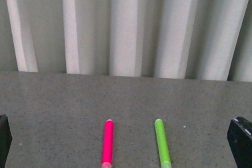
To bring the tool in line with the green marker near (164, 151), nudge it right.
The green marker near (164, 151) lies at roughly 42.2 cm from the camera.
